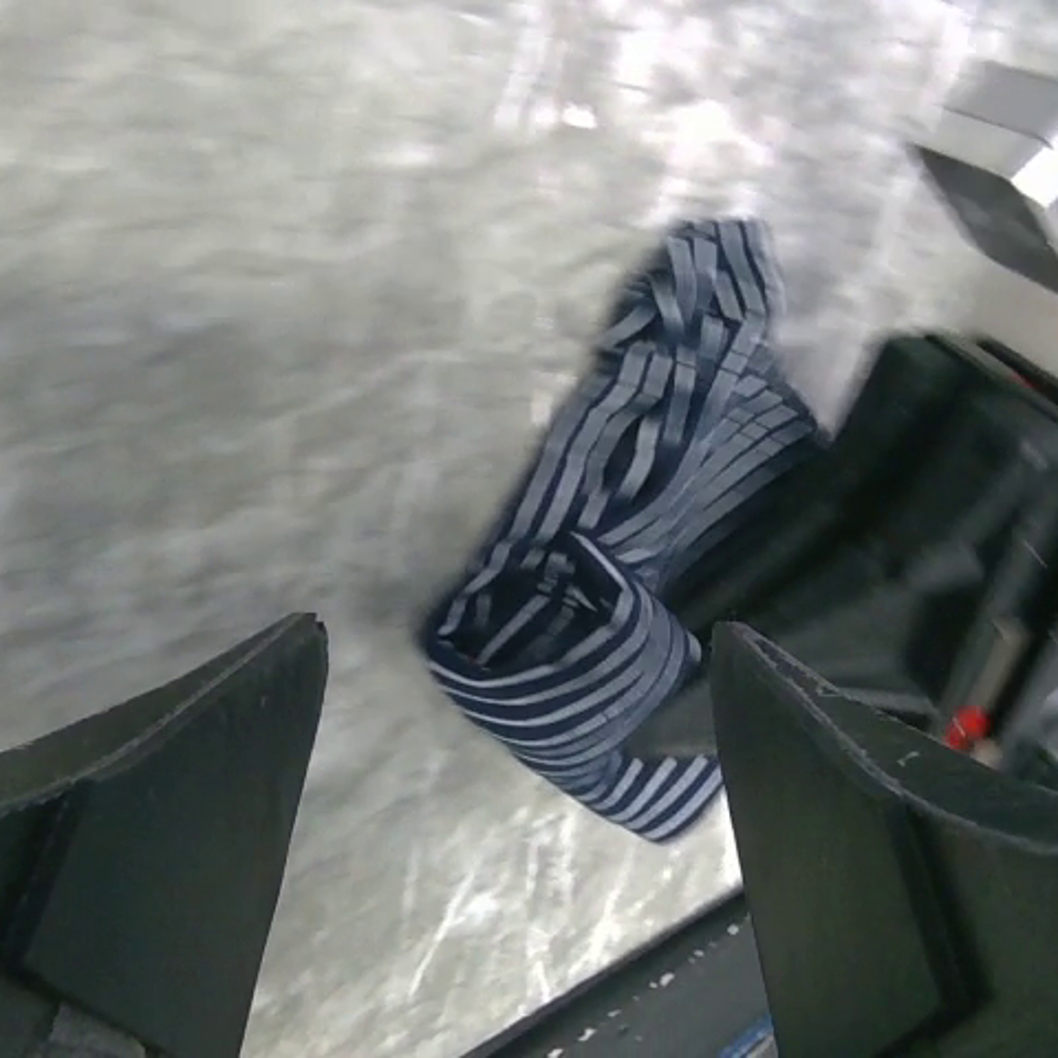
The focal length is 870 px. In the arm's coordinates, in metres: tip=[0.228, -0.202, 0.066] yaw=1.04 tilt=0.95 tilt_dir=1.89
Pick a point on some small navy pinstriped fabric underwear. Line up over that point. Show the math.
Small navy pinstriped fabric underwear: at (556, 644)
Spot straight below the gripper: (353, 570)
Error right in the image ~ 0.039 m
Error up in the image ~ -0.020 m
Image right, in the arm's axes = (cos(yaw), sin(yaw)) = (cos(1.04), sin(1.04)) = (0.506, 0.862)
Image up, in the arm's axes = (-sin(yaw), cos(yaw)) = (-0.862, 0.506)
Move = error right * image right + error up * image up = 0.039 * (0.506, 0.862) + (-0.020) * (-0.862, 0.506) = (0.037, 0.023) m
Goal = tip + move = (0.228, -0.202) + (0.037, 0.023) = (0.265, -0.179) m
Length of the move = sqrt(0.037**2 + 0.023**2) = 0.044 m
Lined up before moving (within 0.02 m)? 0.044 >= 0.02, so no
